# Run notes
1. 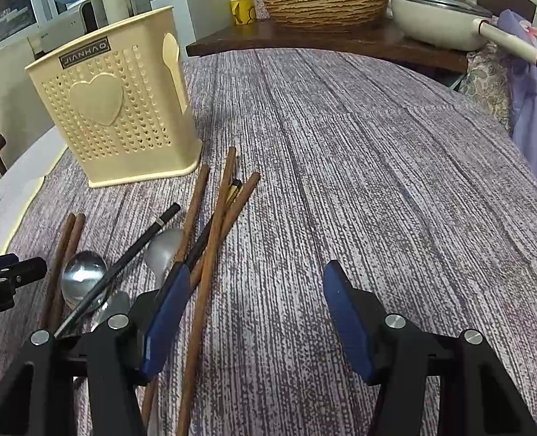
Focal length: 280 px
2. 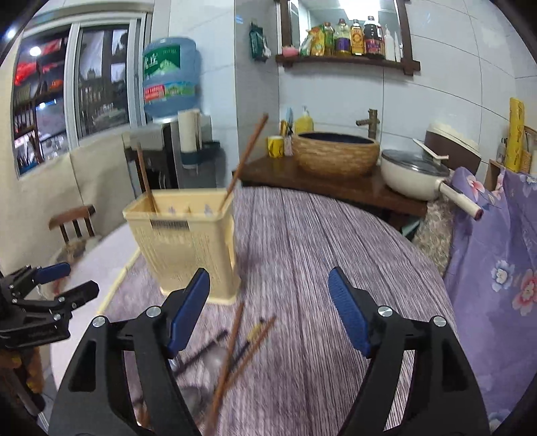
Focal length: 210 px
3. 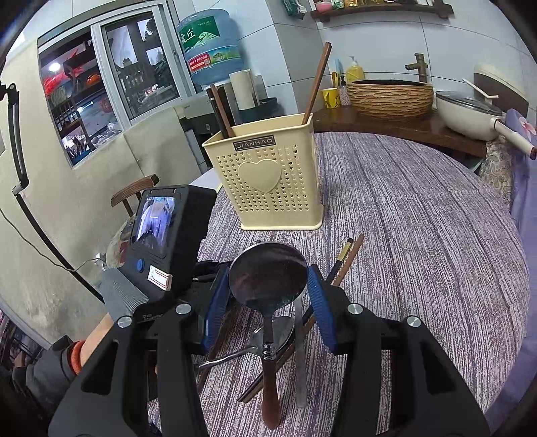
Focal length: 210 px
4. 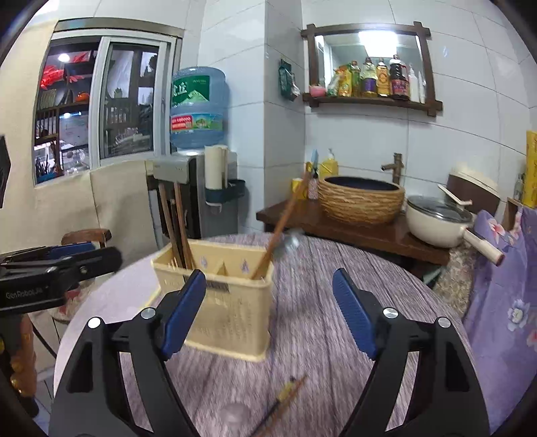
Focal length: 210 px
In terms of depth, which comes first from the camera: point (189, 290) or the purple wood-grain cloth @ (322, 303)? point (189, 290)
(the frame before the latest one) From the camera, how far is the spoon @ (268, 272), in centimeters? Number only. 11.2
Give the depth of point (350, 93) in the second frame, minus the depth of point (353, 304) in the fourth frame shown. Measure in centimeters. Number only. 78.2
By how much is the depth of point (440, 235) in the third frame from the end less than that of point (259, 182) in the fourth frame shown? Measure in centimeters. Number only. 39.3
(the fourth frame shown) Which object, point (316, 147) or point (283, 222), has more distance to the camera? point (316, 147)
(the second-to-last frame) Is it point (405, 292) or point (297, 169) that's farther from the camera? point (297, 169)
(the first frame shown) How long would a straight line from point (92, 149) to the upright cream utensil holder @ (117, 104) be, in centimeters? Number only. 6.7
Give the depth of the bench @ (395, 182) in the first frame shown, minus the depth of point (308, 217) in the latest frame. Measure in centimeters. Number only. -59.1
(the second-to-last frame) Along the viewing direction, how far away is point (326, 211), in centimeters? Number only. 32.6
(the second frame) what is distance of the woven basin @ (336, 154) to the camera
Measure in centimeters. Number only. 66.5
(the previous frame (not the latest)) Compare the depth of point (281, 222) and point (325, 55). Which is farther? point (281, 222)
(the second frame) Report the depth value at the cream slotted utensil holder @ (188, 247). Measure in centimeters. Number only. 23.3
